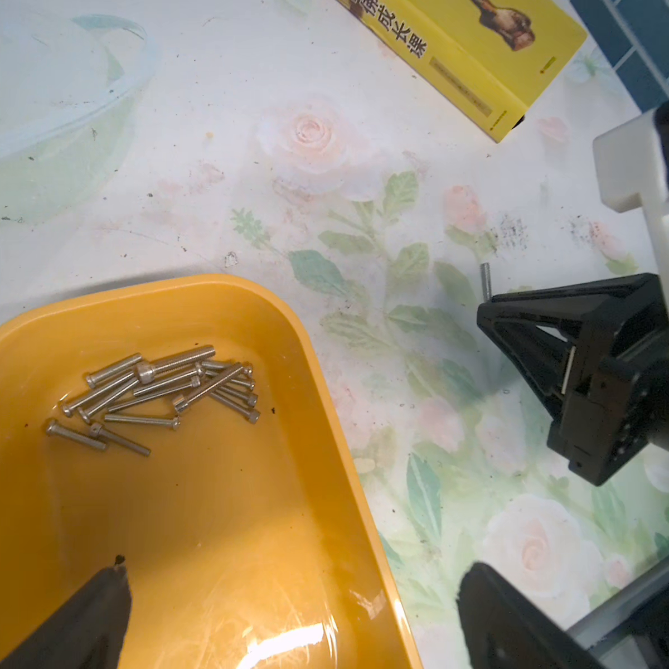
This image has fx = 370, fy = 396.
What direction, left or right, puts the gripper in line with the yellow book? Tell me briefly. My answer: right.
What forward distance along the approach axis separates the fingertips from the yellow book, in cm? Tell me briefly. 36.7cm along the approach axis.
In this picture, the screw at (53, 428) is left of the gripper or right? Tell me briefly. From what I can see, left.
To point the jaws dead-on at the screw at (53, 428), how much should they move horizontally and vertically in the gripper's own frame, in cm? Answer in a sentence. Aligning the claw with the screw at (53, 428) in the end effector's frame takes 13.4cm to the left and 4.0cm down.
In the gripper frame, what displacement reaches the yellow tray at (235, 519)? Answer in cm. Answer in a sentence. Go 3.4cm to the left, 9.4cm down and 9.8cm forward.
